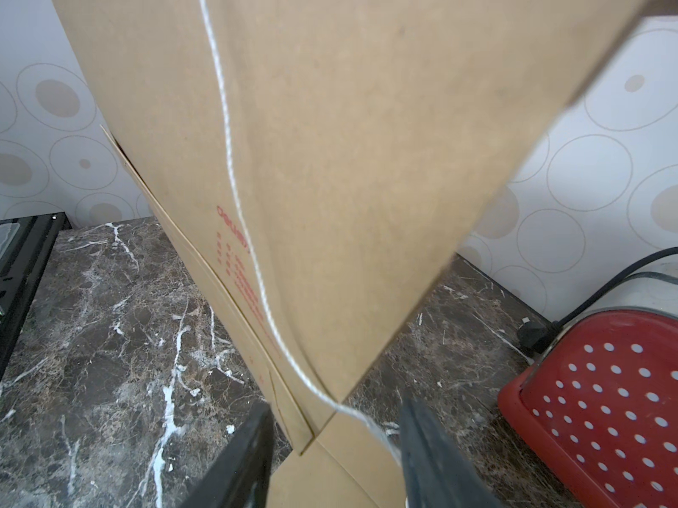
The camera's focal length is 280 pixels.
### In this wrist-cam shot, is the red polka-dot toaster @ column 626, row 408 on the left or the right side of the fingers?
right

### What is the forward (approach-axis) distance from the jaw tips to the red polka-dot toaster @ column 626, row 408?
0.092 meters

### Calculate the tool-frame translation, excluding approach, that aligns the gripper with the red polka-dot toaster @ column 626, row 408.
right by 0.231 meters, down by 0.120 meters

